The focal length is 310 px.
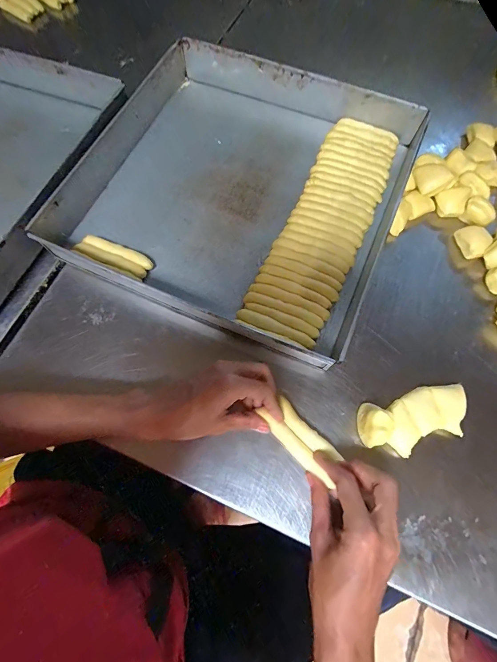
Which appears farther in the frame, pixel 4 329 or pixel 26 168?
pixel 26 168

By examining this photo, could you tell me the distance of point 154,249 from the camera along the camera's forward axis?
0.451 meters

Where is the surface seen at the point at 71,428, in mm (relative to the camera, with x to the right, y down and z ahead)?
(-176, 97, 313)

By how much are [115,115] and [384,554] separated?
605 mm

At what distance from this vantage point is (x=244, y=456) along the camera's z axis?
35.7 centimetres

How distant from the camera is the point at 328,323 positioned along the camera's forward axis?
404 millimetres

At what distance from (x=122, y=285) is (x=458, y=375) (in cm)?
44.6

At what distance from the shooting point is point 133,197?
0.495 meters

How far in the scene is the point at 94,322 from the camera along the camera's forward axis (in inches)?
16.26

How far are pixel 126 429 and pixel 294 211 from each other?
354mm

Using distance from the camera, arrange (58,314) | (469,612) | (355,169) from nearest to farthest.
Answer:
(469,612) < (58,314) < (355,169)

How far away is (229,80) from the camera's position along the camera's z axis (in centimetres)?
52.3

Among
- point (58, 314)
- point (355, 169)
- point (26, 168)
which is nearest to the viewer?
point (58, 314)

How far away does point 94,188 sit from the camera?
45.3 cm

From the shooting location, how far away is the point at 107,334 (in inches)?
16.10

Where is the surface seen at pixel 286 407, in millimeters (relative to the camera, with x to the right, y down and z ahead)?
(43, 87, 357)

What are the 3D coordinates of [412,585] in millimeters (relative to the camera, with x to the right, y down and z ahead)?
(164, 254, 314)

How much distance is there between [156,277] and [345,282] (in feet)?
0.838

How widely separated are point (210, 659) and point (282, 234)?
1.760ft

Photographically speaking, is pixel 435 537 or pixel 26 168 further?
pixel 26 168

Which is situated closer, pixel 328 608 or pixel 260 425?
pixel 328 608

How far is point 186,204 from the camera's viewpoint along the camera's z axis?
0.473m

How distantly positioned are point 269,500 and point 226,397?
12.9 cm
